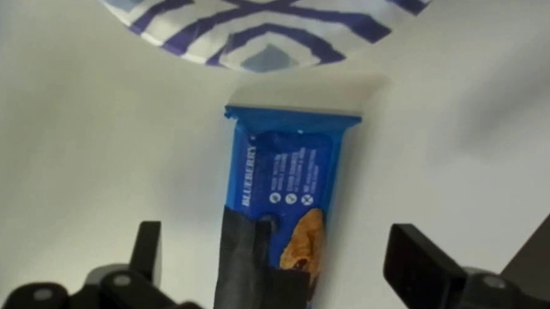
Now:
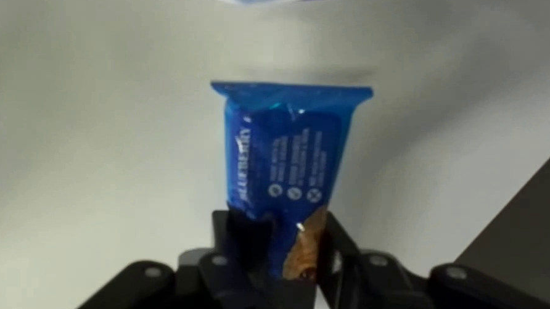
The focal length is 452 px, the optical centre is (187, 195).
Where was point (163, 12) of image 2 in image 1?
[181, 75]
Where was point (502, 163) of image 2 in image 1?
[524, 192]
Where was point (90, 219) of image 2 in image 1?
hidden
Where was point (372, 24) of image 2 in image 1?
[383, 72]
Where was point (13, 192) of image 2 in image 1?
[48, 248]
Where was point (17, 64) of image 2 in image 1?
[47, 132]
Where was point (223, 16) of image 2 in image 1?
[238, 74]
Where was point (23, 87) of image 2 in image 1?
[53, 152]
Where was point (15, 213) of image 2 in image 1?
[52, 268]
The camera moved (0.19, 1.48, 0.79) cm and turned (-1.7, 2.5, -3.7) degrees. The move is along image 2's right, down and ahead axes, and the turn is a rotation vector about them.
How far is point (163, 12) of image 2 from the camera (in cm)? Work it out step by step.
Same point in image 1: (181, 75)
Lens distortion: small
With the camera's turn undone = (181, 75) rotated by (1.7, -2.5, 3.7) degrees = (169, 60)
Parallax in y = 60 - 12 = 48 px
Pixels from centre = 60 - 195 = -135 px
Depth = (focal length * move down - pixels from centre * move ahead) / parallax = (452 * 1.48 - (-135) * 0.79) / 48 = (668.96 - (-106.65)) / 48 = 775.61 / 48 = 16.2 cm
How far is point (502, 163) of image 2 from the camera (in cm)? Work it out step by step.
Same point in image 1: (524, 192)
Lens distortion: small
With the camera's turn undone = (524, 192) rotated by (1.7, -2.5, 3.7) degrees = (494, 199)
Parallax in y = 199 - 163 = 36 px
Pixels from centre = 199 - 195 = 4 px
Depth = (focal length * move down - pixels from centre * move ahead) / parallax = (452 * 1.48 - 4 * 0.79) / 36 = (668.96 - 3.16) / 36 = 665.8 / 36 = 18.5 cm
